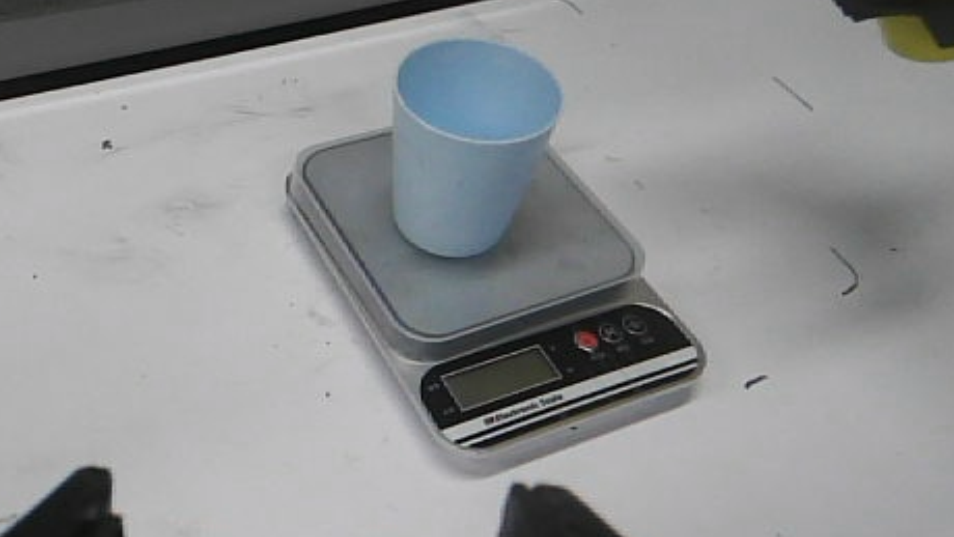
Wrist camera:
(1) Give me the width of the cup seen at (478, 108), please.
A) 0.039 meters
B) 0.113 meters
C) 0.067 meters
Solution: C) 0.067 meters
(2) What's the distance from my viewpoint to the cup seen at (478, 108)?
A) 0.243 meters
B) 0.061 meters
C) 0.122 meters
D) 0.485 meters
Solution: D) 0.485 meters
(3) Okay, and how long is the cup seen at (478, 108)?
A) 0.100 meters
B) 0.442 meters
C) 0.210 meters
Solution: A) 0.100 meters
